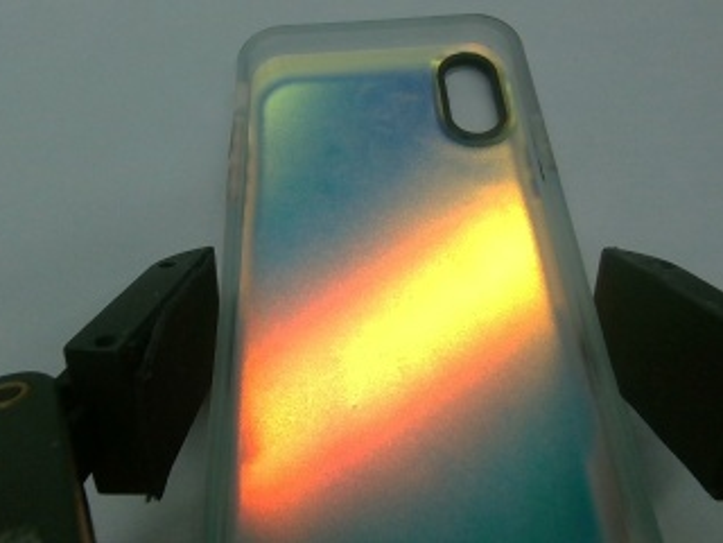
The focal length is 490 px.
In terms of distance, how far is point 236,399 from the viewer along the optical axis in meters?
0.079

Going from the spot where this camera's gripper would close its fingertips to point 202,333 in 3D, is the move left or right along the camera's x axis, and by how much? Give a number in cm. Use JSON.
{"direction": "left", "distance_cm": 3.5}

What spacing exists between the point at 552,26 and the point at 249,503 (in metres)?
0.145

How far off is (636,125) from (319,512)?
0.117m

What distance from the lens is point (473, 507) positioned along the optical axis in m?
0.071

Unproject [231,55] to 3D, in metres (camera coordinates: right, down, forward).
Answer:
(-0.037, -0.061, 0.137)

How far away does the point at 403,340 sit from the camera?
0.083 metres

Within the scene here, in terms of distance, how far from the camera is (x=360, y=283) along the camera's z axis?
0.088 metres

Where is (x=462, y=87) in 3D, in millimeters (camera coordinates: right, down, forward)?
(23, -43, 114)

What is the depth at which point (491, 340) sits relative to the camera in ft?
0.270

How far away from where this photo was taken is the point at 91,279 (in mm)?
106

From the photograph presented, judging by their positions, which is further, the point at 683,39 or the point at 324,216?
the point at 683,39

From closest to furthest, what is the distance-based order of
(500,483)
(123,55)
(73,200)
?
1. (500,483)
2. (73,200)
3. (123,55)

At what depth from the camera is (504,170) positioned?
0.099 metres

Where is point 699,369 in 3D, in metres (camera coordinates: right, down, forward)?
(0.046, 0.014, 0.068)

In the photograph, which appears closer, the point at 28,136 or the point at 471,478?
the point at 471,478

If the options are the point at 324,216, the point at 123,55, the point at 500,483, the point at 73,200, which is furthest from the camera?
the point at 123,55

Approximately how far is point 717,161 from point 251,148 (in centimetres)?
11.0

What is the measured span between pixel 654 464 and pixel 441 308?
3.9cm

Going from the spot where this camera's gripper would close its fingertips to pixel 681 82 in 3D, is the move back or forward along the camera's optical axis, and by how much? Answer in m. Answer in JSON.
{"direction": "forward", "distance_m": 0.018}

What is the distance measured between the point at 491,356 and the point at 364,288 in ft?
0.080

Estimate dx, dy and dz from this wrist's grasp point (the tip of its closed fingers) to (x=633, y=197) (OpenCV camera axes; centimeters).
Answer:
(5.5, -2.4, 0.2)

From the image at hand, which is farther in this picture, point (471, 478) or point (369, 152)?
point (369, 152)

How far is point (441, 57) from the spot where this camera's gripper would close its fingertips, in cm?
6.0

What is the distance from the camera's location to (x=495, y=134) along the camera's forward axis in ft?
0.339

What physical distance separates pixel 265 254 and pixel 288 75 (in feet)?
0.167

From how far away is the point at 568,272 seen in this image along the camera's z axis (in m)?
0.088
